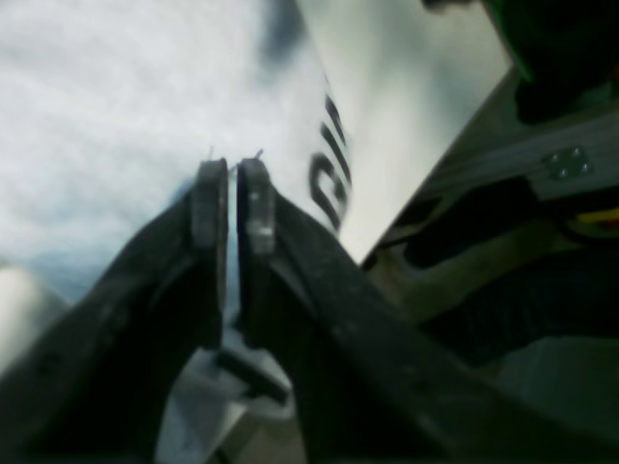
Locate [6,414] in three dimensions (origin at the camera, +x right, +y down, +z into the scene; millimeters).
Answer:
(-37, 22, 48)

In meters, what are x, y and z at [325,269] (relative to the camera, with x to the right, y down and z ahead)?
(0.003, 0.007, 0.080)

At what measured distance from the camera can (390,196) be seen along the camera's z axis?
28.1 centimetres

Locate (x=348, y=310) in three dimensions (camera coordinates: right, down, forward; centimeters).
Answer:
(0.6, 1.2, 7.2)

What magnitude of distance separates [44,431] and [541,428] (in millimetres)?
58

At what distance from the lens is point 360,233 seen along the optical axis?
0.258 metres

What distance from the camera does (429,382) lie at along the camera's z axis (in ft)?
0.197

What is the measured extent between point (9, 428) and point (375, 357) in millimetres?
47

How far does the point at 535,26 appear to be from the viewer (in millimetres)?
462

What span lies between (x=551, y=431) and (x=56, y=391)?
0.196 feet

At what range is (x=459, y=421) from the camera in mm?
54

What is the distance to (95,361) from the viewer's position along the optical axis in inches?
2.26

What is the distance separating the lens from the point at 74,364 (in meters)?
0.056

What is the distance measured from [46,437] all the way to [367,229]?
0.226 m

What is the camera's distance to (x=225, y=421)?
0.182 metres

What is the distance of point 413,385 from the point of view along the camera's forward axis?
2.33 inches
